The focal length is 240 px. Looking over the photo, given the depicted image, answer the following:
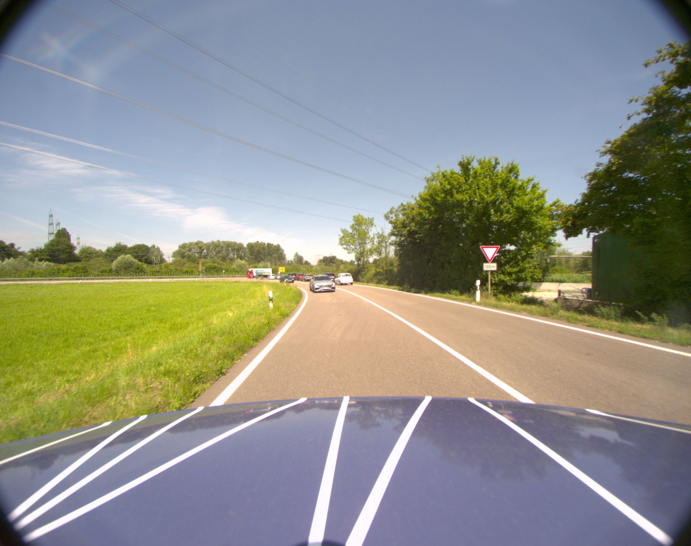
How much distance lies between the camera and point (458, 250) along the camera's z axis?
15.1 meters

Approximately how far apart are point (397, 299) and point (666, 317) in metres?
9.59

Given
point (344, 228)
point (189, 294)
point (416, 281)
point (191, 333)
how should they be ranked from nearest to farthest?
1. point (191, 333)
2. point (416, 281)
3. point (189, 294)
4. point (344, 228)

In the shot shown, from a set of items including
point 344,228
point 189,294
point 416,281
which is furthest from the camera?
point 344,228

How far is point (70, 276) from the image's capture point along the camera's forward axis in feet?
218

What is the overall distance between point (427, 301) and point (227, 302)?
698 inches

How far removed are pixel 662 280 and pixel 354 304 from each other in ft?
33.5

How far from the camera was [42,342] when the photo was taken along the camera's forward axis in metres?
9.95

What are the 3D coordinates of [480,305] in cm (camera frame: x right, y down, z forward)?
(567, 124, 1029)

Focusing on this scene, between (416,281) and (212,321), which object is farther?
(416,281)

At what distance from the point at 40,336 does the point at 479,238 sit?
834 inches

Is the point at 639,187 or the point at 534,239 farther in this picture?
the point at 534,239

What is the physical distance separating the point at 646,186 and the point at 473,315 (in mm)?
5518

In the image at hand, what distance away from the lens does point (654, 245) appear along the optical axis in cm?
643

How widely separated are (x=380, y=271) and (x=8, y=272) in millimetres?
93040

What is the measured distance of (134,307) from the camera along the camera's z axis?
18695mm

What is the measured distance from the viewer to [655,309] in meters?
6.23

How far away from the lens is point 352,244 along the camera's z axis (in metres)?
34.4

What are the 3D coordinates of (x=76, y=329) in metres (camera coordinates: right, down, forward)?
(-12.61, 2.50, 11.32)

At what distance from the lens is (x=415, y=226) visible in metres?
19.2

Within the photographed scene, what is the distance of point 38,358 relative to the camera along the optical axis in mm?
7802

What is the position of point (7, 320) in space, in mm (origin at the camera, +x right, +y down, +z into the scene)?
(-19075, 2493, 13639)

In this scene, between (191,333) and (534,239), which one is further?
(534,239)
